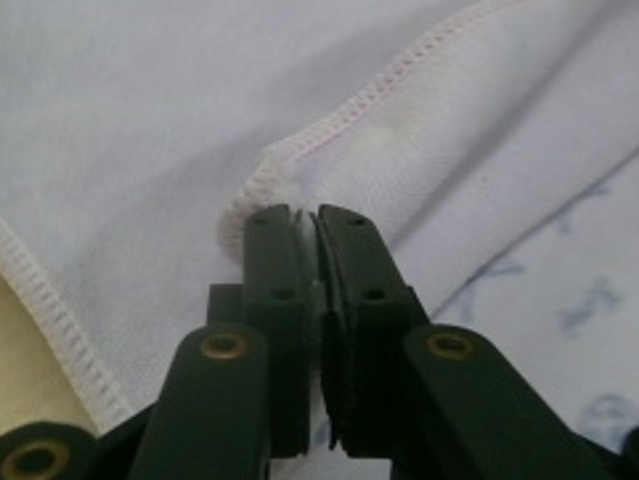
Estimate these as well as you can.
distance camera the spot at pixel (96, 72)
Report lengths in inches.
6.3 in
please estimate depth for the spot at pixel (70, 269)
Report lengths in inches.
4.7 in
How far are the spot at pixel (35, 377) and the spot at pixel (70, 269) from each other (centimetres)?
2.4 cm
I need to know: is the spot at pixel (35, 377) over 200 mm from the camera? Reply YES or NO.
NO
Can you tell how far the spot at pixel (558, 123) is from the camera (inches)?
7.8 in
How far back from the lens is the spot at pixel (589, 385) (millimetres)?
170 mm
